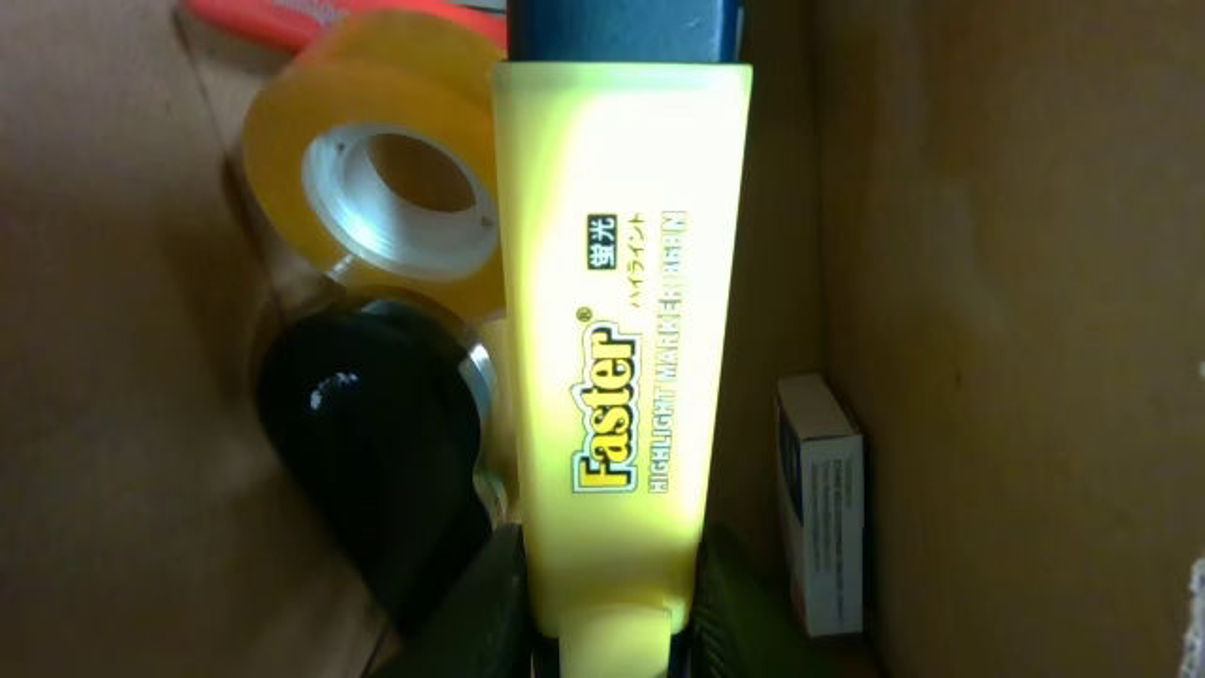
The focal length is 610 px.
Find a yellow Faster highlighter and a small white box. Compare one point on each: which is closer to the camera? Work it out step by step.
Yellow Faster highlighter: at (622, 322), depth ≈ 6.4 cm
Small white box: at (825, 492), depth ≈ 12.6 cm
Compare the depths: 6.4 < 12.6
Closer to the camera: yellow Faster highlighter
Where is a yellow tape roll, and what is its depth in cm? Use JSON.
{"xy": [385, 161], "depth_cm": 11.1}
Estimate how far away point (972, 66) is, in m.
0.070
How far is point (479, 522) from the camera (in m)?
0.129
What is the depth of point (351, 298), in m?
0.117
